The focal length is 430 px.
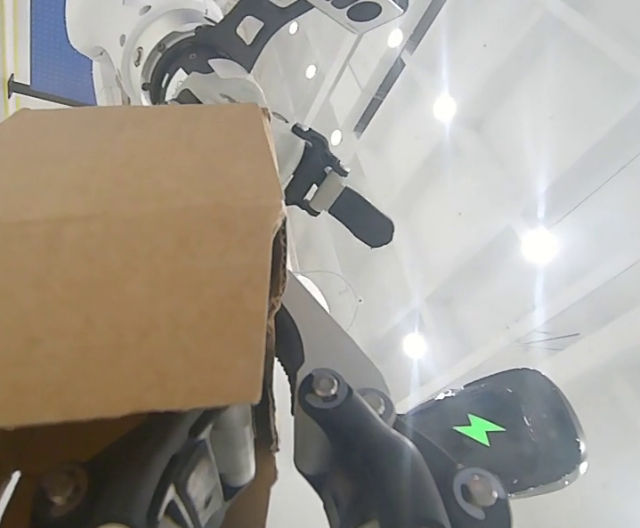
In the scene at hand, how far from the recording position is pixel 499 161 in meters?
4.725

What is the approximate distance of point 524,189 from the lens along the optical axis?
4521 millimetres

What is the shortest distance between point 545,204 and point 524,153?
1.865ft

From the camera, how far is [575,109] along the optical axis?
420.1cm

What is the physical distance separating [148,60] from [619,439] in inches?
170.27

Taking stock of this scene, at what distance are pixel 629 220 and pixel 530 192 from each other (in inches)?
34.37

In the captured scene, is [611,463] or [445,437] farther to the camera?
[611,463]

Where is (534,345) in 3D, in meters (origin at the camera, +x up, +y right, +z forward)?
(-0.801, 2.088, 4.344)

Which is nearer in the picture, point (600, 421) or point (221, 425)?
point (221, 425)

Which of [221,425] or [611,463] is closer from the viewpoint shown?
[221,425]

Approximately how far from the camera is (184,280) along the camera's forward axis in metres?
0.069

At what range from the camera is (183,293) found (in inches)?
2.67

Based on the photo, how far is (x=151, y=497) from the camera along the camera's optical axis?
0.068 metres

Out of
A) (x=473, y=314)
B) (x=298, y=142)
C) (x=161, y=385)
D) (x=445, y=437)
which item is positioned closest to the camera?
(x=161, y=385)

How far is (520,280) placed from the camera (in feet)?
14.735

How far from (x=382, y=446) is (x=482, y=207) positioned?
16.434 feet

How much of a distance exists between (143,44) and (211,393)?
260mm

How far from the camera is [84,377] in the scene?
0.058 m

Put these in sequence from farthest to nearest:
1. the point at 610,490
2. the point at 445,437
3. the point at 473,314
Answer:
1. the point at 473,314
2. the point at 610,490
3. the point at 445,437

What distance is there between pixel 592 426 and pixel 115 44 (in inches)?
172.96

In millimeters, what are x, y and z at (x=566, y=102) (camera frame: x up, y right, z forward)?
(1525, 2330, 4256)

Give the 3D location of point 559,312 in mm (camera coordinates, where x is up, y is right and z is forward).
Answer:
(-464, 2255, 4225)

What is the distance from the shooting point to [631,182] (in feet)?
12.860
